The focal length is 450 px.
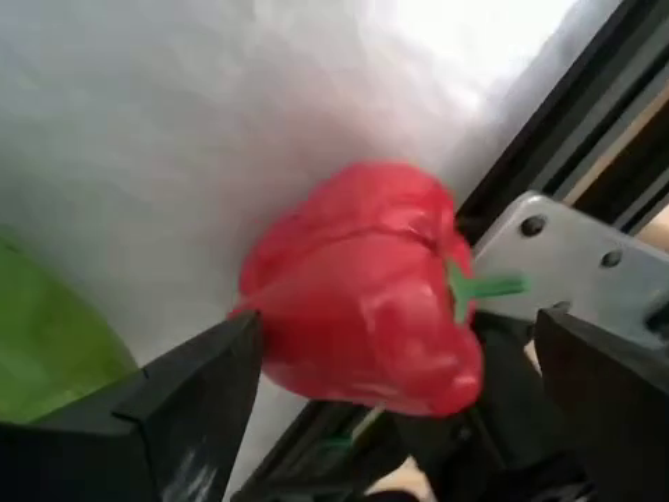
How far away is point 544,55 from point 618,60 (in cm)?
2.4

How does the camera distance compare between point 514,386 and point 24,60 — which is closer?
point 24,60

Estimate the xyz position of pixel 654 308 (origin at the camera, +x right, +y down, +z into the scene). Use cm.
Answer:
(17.6, 3.2, 23.7)

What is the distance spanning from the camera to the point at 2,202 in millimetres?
133

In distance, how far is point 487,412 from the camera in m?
0.15

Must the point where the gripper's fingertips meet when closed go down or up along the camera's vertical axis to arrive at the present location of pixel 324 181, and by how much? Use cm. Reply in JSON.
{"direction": "up", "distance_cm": 4.3}

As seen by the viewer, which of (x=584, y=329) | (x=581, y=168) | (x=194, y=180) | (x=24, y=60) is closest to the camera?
(x=584, y=329)

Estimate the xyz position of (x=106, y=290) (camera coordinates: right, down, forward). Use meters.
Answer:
(-0.080, 0.014, 0.162)

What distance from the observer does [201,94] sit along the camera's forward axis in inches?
5.03

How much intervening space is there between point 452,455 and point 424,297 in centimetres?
7.3

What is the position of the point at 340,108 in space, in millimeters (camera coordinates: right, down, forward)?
(2, -45, 141)

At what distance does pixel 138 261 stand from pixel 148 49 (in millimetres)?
72

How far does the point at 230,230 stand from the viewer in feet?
0.53

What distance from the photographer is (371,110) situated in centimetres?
14.5

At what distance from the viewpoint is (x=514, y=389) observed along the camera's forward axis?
15.9 centimetres

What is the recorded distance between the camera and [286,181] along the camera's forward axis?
0.502ft

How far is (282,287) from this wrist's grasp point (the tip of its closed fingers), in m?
0.03

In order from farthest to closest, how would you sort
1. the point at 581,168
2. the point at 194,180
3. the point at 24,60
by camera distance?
the point at 581,168, the point at 194,180, the point at 24,60

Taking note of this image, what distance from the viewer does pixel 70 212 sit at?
5.52 inches

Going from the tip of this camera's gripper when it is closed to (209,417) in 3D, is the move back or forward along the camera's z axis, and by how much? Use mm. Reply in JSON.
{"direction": "back", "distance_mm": 30}

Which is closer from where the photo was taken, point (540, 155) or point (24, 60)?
point (24, 60)

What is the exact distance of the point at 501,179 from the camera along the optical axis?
170mm

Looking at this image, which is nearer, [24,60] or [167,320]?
[24,60]

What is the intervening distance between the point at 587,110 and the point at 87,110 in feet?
0.51

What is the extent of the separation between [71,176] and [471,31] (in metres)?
0.13

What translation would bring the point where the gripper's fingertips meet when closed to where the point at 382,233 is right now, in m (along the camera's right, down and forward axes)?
(-0.004, -0.024, 0.004)

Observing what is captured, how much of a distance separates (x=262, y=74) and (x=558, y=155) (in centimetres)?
10.7
